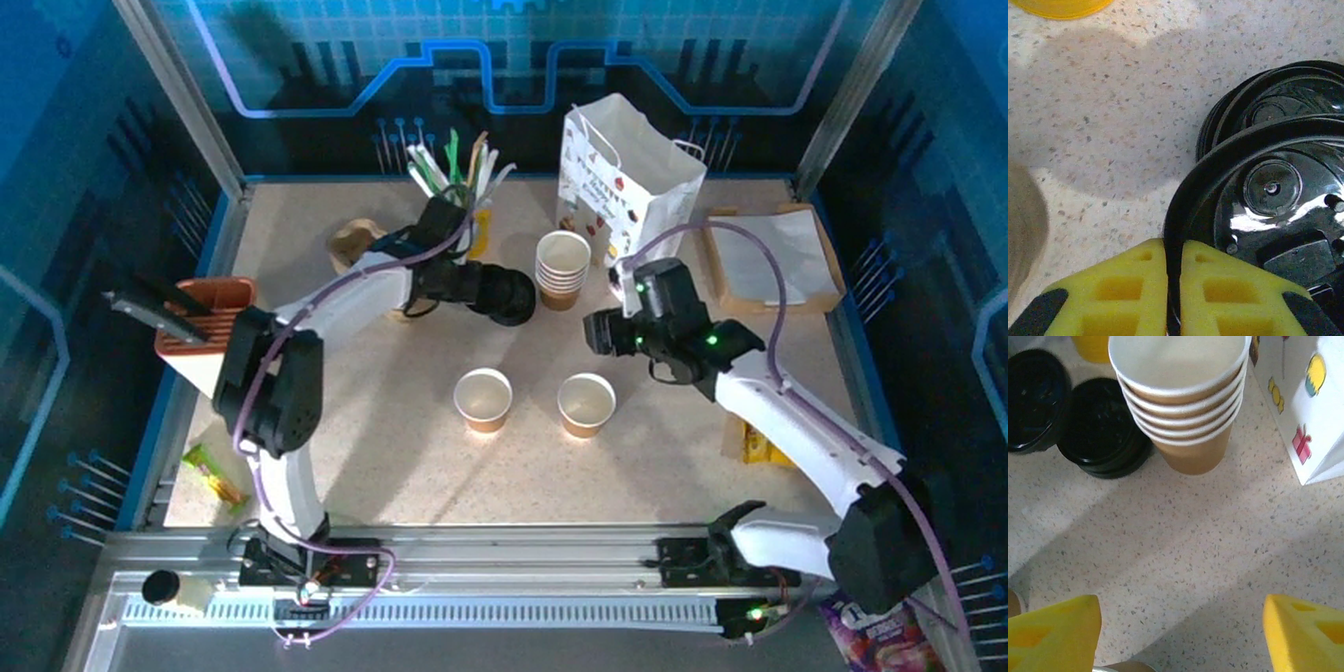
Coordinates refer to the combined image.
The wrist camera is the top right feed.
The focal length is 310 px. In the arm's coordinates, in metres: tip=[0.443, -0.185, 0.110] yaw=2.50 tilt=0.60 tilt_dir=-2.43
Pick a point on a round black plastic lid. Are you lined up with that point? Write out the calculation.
Round black plastic lid: at (1288, 216)
Where the gripper would land if it went straight down: (1151, 218)
Error right in the picture: about 0.037 m
Error up in the picture: about 0.012 m
Picture right, in the arm's axes = (cos(yaw), sin(yaw)) = (cos(2.50), sin(2.50)) = (-0.801, 0.598)
Picture up, in the arm's axes = (-sin(yaw), cos(yaw)) = (-0.598, -0.801)
Move = error right * picture right + error up * picture up = 0.037 * (-0.801, 0.598) + 0.012 * (-0.598, -0.801) = (-0.037, 0.013) m
Target = tip + move = (0.443, -0.185) + (-0.037, 0.013) = (0.406, -0.172) m
Length of the move = sqrt((-0.037)^2 + 0.013^2) = 0.039 m
Lined up (within 0.02 m)? 0.039 >= 0.02, so no
